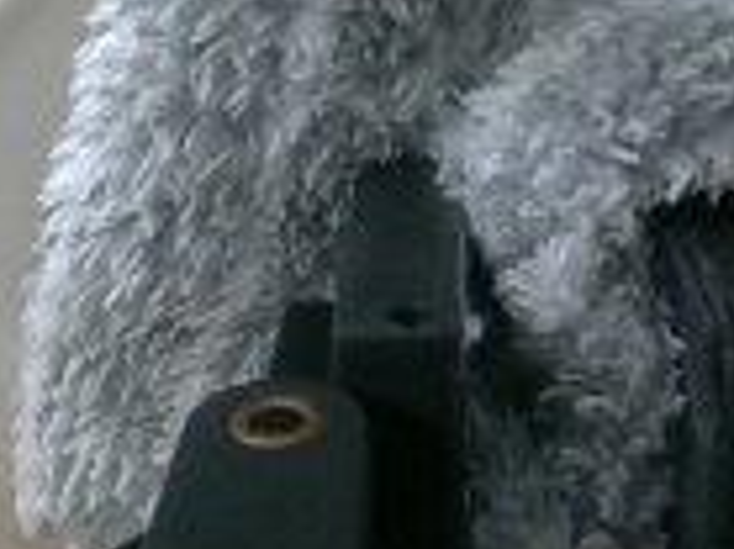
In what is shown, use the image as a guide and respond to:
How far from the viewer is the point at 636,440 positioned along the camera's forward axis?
0.286ft

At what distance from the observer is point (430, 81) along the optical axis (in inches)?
3.67

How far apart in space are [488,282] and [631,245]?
1.2 cm

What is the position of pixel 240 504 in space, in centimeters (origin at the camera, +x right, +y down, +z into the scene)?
(-0.7, 1.3, 6.6)

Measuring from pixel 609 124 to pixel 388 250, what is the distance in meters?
0.020

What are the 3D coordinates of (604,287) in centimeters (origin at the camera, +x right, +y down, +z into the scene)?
(1.8, 0.1, 8.8)

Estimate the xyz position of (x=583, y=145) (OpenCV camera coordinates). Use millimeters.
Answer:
(17, -10, 87)

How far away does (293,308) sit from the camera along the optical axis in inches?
3.75

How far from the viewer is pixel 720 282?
82mm

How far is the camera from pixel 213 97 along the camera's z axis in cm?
9.4

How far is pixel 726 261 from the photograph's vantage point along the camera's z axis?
8.4cm

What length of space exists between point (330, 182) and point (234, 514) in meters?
0.038

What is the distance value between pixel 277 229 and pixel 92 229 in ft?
0.052

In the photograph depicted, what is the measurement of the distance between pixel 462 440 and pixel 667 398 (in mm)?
17

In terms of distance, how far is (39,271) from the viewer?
0.108m

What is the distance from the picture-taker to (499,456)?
91mm

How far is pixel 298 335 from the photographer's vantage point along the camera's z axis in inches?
3.61

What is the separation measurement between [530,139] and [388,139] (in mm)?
13
